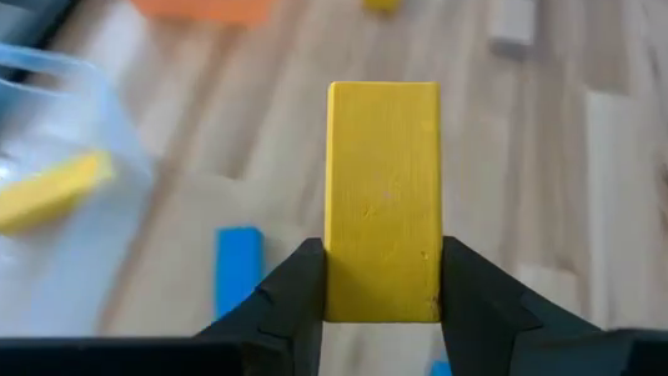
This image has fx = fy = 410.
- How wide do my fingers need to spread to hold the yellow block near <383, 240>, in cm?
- Approximately 2.7 cm.
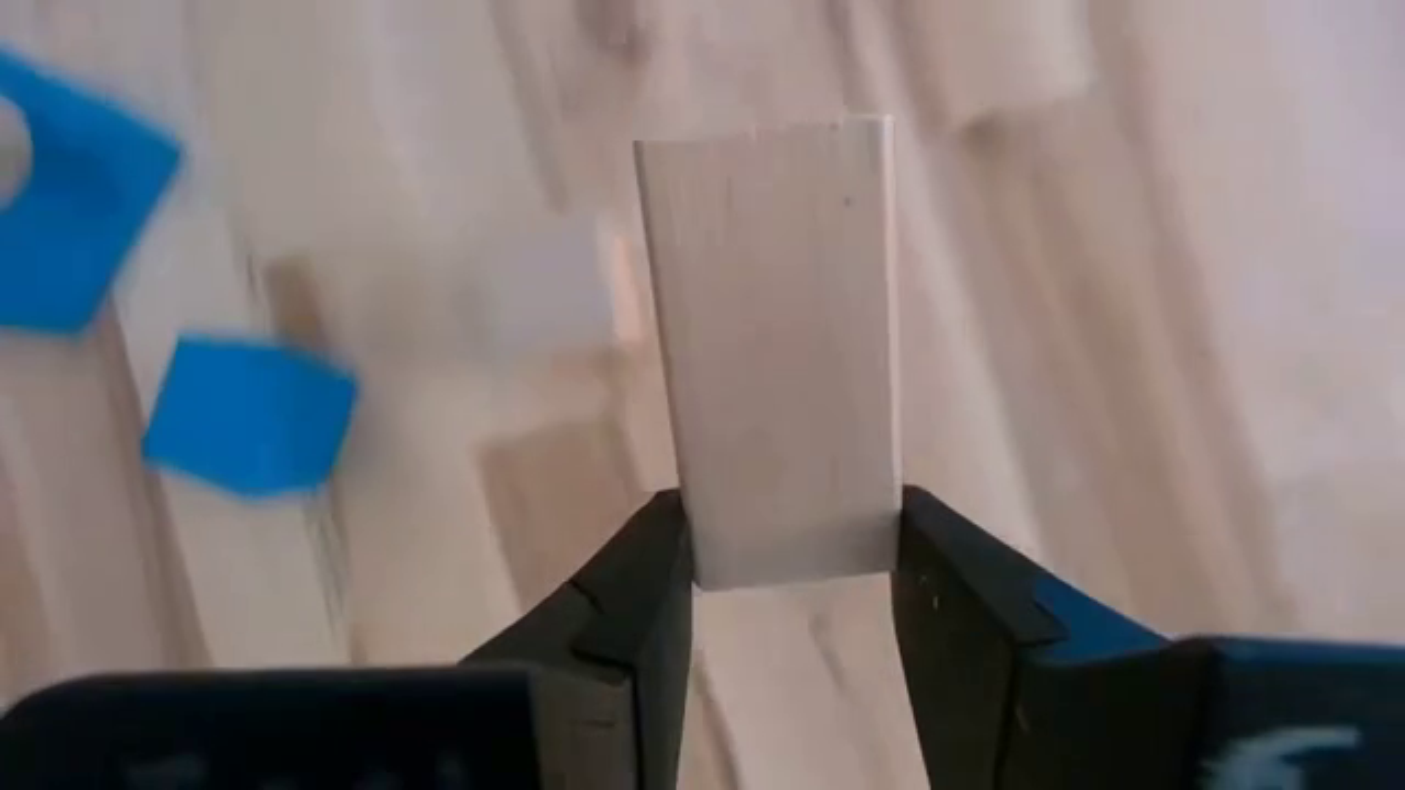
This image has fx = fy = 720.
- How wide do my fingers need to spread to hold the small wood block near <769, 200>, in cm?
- Approximately 2.9 cm.
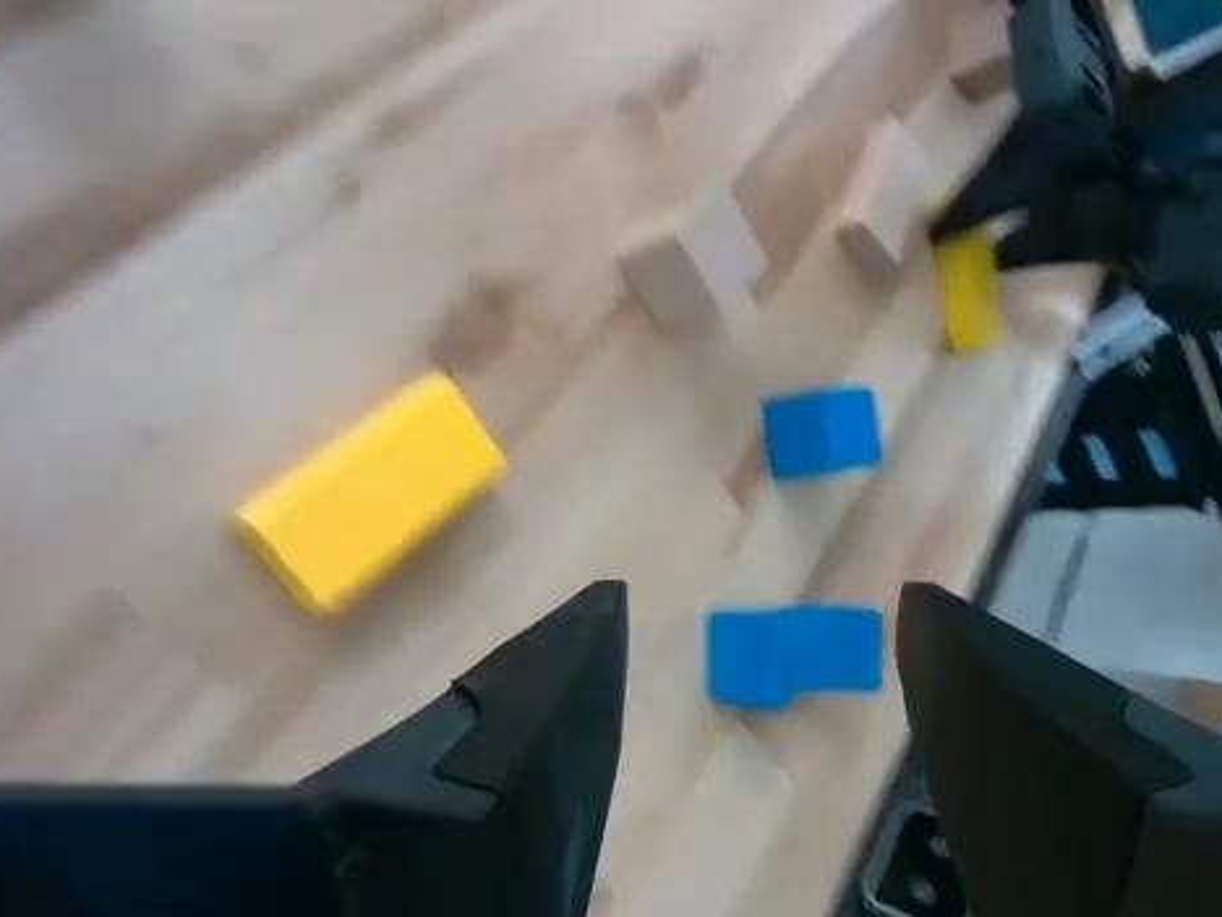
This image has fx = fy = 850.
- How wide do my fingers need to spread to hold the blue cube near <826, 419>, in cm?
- Approximately 4.2 cm.
